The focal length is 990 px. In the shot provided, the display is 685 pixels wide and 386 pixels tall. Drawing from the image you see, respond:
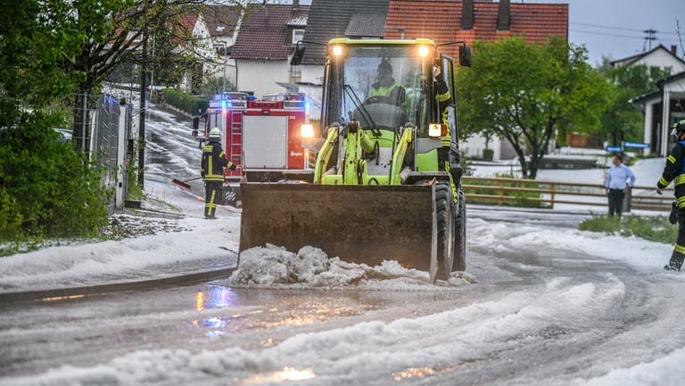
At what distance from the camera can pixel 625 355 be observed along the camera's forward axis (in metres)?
7.48

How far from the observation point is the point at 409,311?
29.8ft

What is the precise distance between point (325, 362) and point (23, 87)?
24.1 feet

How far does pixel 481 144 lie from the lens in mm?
65812

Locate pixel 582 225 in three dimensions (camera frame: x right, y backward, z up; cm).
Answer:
(612, -2514, -83)

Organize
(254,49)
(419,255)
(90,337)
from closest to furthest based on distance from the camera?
1. (90,337)
2. (419,255)
3. (254,49)

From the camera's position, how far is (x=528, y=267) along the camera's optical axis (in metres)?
14.9

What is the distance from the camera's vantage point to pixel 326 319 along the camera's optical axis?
27.5 ft

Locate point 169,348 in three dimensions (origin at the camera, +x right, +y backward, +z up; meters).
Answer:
(-1.18, -6.71, -1.06)

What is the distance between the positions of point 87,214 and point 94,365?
25.2 ft

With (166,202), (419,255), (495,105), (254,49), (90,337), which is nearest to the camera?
(90,337)

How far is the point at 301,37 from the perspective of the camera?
69688 mm

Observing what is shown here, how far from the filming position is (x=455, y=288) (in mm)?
11305

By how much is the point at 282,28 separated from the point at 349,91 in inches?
2306

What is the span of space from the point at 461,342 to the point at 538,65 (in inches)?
1569

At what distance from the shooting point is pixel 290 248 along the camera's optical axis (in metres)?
11.4

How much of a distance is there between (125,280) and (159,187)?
22.4m

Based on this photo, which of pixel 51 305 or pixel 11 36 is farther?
pixel 11 36

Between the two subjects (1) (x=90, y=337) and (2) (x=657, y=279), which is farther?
(2) (x=657, y=279)

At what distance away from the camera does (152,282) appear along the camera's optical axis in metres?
10.9

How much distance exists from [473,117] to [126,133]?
89.2 ft

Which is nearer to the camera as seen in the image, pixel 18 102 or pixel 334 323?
pixel 334 323

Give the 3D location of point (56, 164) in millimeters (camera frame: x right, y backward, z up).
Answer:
(-3736, -12898, 367)
